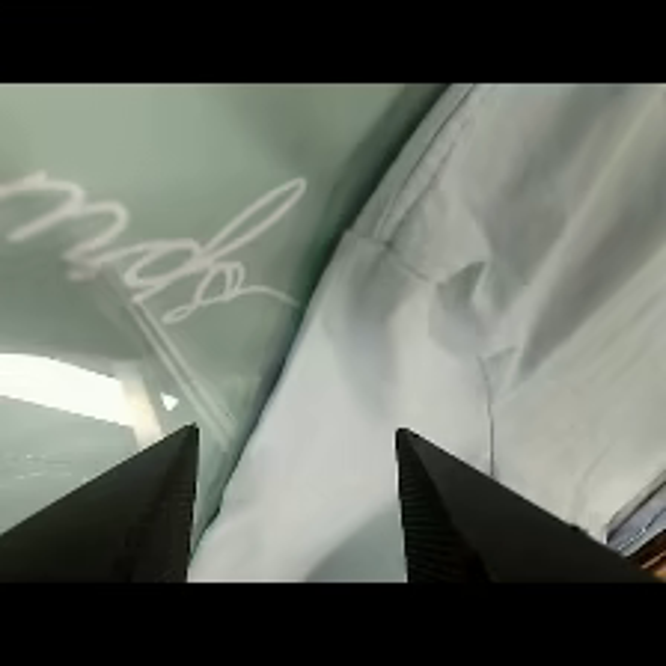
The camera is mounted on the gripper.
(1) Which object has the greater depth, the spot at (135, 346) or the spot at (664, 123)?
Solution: The spot at (664, 123)
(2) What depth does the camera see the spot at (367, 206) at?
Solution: Approximately 0.19 metres
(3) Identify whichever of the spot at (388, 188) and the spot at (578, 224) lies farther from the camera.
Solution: The spot at (578, 224)
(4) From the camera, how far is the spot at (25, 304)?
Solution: Approximately 0.15 metres
